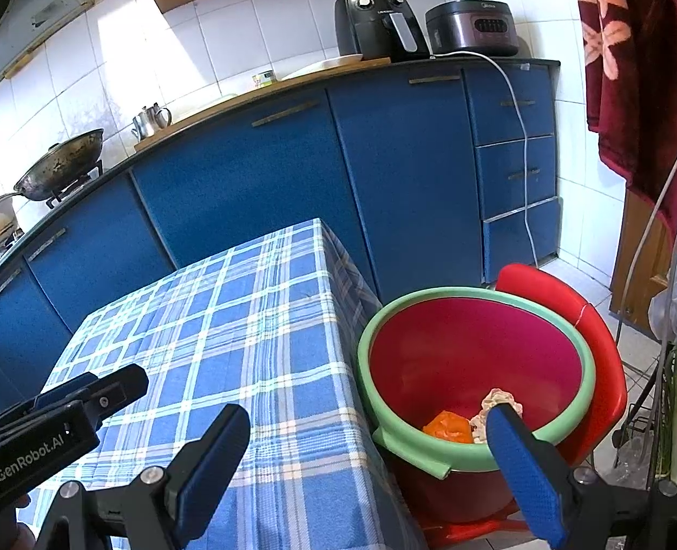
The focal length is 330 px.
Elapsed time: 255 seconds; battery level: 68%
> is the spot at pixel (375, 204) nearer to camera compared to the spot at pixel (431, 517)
No.
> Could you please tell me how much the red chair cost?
Sorry, I can't tell its price.
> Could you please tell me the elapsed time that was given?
The elapsed time is 255 seconds.
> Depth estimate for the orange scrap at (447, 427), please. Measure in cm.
41.5 centimeters.
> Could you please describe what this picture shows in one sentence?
It shows a kitchen with blue cabinets, a table covered by a blue checked cloth, and a green-rimmed bin on a red chair, with black gripper parts in the foreground.
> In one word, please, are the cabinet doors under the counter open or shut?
Shut
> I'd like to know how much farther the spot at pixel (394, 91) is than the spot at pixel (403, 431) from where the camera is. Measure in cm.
46.4 centimeters.
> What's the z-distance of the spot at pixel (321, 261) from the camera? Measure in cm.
41.9 centimeters.
